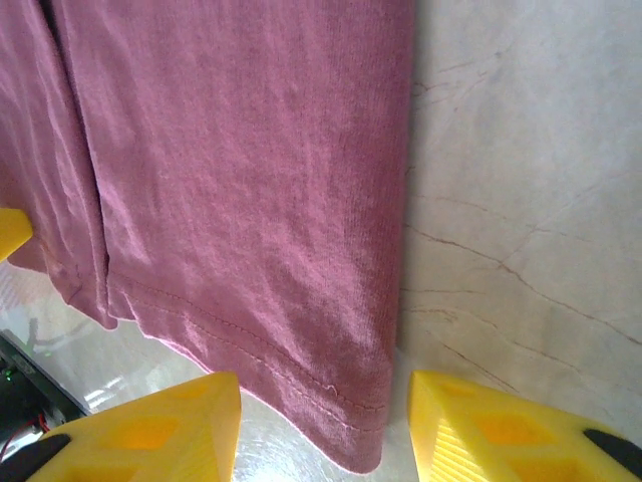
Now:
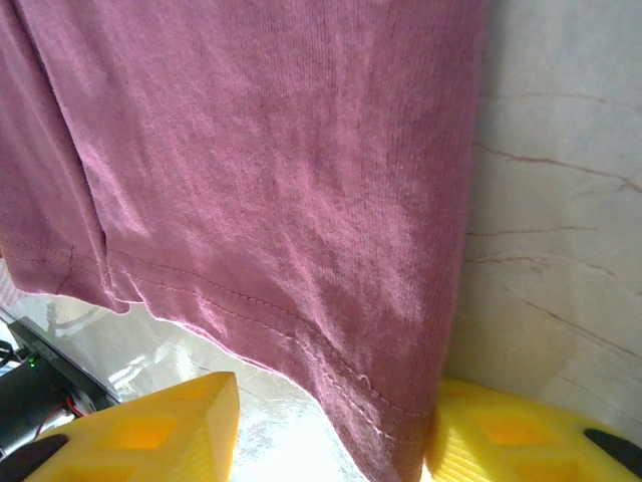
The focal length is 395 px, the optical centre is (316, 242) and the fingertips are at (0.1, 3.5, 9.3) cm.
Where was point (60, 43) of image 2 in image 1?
[100, 104]
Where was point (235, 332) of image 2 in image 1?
[214, 353]
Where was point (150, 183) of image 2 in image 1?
[158, 221]
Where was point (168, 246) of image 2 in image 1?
[165, 274]
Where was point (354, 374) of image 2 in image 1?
[322, 385]
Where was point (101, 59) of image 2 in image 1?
[133, 122]
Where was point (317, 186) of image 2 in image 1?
[294, 242]
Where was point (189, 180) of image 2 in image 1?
[191, 223]
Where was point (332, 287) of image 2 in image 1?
[300, 319]
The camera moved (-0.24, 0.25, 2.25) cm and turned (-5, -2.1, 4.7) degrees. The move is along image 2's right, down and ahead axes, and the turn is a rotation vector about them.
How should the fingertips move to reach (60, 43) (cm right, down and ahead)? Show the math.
In image 1: (100, 104)
Lens distortion: small
Corrected for the turn = (100, 104) rotated by (5, 2.1, -4.7) degrees = (100, 85)
Parallax in y = 85 - 43 = 42 px
Pixels from centre = 85 - 242 = -157 px
Depth = (focal length × move down - pixels from centre × move ahead) / parallax = (395 × 0.25 - (-157) × 2.25) / 42 = (98.75 - (-353.25)) / 42 = 452 / 42 = 10.8 cm
Right of the camera = (x - centre x) × depth / focal length = (60 - 316) × 10.8 / 395 = -7.0 cm
Down from the camera = (y - centre y) × depth / focal length = (43 - 242) × 10.8 / 395 = -5.4 cm
Offset = (right, down, depth) - fingertips = (-7.0, -5.4, 10.8) - (0.1, 3.5, 9.3) = (-7.1, -8.9, 1.5) cm
Between the fingers? no
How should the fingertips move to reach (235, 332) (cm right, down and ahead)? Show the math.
In image 1: (214, 353)
Lens distortion: small
Corrected for the turn = (214, 353) rotated by (5, 2.1, -4.7) degrees = (239, 323)
Parallax in y = 323 - 332 = -9 px, too small to triangulate
Depth ≈ 11.6 cm
Right of the camera = (x - centre x) × depth / focal length = (235 - 316) × 11.6 / 395 = -2.4 cm
Down from the camera = (y - centre y) × depth / focal length = (332 - 242) × 11.6 / 395 = 2.6 cm
Offset = (right, down, depth) - fingertips = (-2.4, 2.6, 11.6) - (0.1, 3.5, 9.3) = (-2.5, -0.9, 2.3) cm
Between the fingers? no
